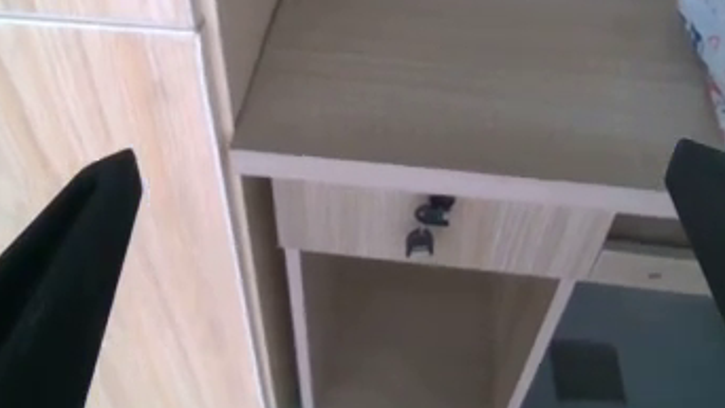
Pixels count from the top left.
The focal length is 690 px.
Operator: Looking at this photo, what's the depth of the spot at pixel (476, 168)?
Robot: 54.9 cm.
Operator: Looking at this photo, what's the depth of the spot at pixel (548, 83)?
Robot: 61.5 cm.
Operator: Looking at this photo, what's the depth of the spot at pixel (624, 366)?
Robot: 120.6 cm.
